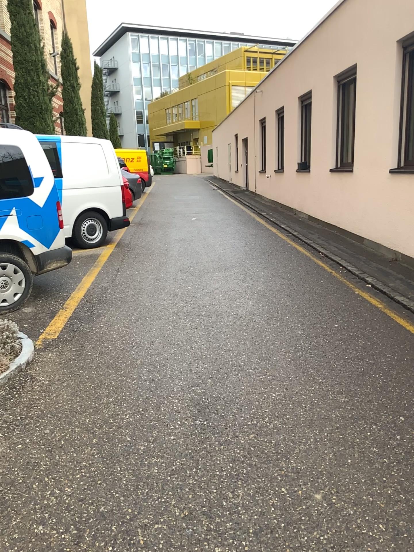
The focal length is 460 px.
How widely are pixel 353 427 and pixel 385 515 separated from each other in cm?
66

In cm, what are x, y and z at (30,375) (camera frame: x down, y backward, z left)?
(76, -329, 126)

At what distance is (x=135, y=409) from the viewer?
9.36ft

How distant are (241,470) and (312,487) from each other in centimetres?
35

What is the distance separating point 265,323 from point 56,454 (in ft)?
7.69

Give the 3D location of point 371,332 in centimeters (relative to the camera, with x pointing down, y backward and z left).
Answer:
(55, -406, -146)

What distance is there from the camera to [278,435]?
257cm

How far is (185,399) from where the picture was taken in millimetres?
2975

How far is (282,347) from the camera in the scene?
3.76m

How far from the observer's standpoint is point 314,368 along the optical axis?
3369 mm

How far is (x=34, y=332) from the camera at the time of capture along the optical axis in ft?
13.4

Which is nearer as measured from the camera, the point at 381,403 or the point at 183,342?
the point at 381,403

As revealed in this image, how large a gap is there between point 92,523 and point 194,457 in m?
0.62

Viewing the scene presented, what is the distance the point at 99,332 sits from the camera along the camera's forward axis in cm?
408

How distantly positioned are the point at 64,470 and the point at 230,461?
84cm

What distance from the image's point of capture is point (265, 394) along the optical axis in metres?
3.01

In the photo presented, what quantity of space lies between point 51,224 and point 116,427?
2936mm

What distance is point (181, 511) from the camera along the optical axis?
204 cm

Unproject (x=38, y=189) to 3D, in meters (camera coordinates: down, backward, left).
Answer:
(-0.86, -4.91, 1.79)
